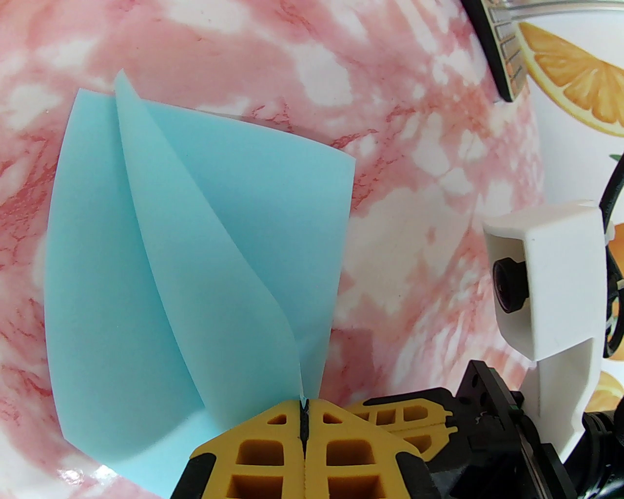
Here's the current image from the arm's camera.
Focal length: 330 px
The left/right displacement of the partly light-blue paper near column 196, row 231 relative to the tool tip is 2.3 centimeters to the left.
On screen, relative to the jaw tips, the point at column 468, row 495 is lower.
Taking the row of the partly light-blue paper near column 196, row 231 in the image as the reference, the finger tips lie below it.
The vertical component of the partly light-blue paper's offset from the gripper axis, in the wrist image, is 4.7 centimeters up.
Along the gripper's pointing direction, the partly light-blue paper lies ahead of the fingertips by 2.2 centimeters.
